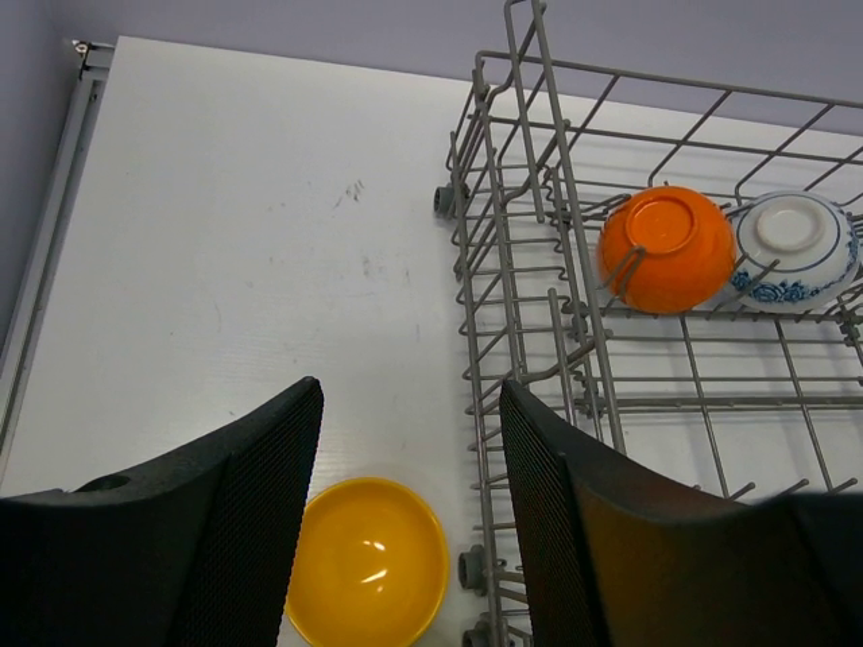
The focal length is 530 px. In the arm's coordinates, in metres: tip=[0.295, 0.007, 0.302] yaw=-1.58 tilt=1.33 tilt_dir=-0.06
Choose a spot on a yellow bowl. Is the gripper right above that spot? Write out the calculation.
Yellow bowl: at (370, 576)
Where the gripper would land: (349, 498)
Offset right in the picture: about 0.020 m
Offset up in the picture: about -0.049 m
Picture right, in the arm's axes = (cos(yaw), sin(yaw)) = (cos(-1.58), sin(-1.58)) = (-0.009, -1.000)
Picture up, in the arm's axes = (-sin(yaw), cos(yaw)) = (1.000, -0.009)
Move = offset right * picture right + offset up * picture up = 0.020 * (-0.009, -1.000) + (-0.049) * (1.000, -0.009) = (-0.049, -0.020) m
New position = tip + move = (0.295, 0.007) + (-0.049, -0.020) = (0.246, -0.013) m
Length of the move = sqrt((-0.049)^2 + (-0.020)^2) = 0.053 m
Lined up (within 0.02 m)? 0.053 >= 0.02, so no
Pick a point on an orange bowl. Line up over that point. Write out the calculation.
Orange bowl: at (681, 236)
Where the gripper would land: (349, 498)
Offset right in the picture: about 0.244 m
Offset up in the picture: about 0.202 m
Picture right, in the arm's axes = (cos(yaw), sin(yaw)) = (cos(-1.58), sin(-1.58)) = (-0.009, -1.000)
Picture up, in the arm's axes = (-sin(yaw), cos(yaw)) = (1.000, -0.009)
Move = offset right * picture right + offset up * picture up = 0.244 * (-0.009, -1.000) + 0.202 * (1.000, -0.009) = (0.200, -0.246) m
New position = tip + move = (0.295, 0.007) + (0.200, -0.246) = (0.495, -0.239) m
Length of the move = sqrt(0.200^2 + (-0.246)^2) = 0.317 m
Lined up already (within 0.02 m)? 0.317 >= 0.02, so no
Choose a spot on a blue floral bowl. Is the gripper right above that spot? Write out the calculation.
Blue floral bowl: at (798, 245)
Where the gripper would land: (349, 498)
Offset right in the picture: about 0.353 m
Offset up in the picture: about 0.206 m
Picture right, in the arm's axes = (cos(yaw), sin(yaw)) = (cos(-1.58), sin(-1.58)) = (-0.009, -1.000)
Picture up, in the arm's axes = (-sin(yaw), cos(yaw)) = (1.000, -0.009)
Move = offset right * picture right + offset up * picture up = 0.353 * (-0.009, -1.000) + 0.206 * (1.000, -0.009) = (0.203, -0.355) m
New position = tip + move = (0.295, 0.007) + (0.203, -0.355) = (0.498, -0.348) m
Length of the move = sqrt(0.203^2 + (-0.355)^2) = 0.409 m
Lined up (within 0.02 m)? 0.409 >= 0.02, so no
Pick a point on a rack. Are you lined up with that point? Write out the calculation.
Rack: at (732, 398)
Where the gripper would land: (349, 498)
Offset right in the picture: about 0.344 m
Offset up in the picture: about 0.103 m
Picture right, in the arm's axes = (cos(yaw), sin(yaw)) = (cos(-1.58), sin(-1.58)) = (-0.009, -1.000)
Picture up, in the arm's axes = (-sin(yaw), cos(yaw)) = (1.000, -0.009)
Move = offset right * picture right + offset up * picture up = 0.344 * (-0.009, -1.000) + 0.103 * (1.000, -0.009) = (0.100, -0.345) m
New position = tip + move = (0.295, 0.007) + (0.100, -0.345) = (0.395, -0.338) m
Length of the move = sqrt(0.100^2 + (-0.345)^2) = 0.359 m
Lined up (within 0.02 m)? 0.359 >= 0.02, so no
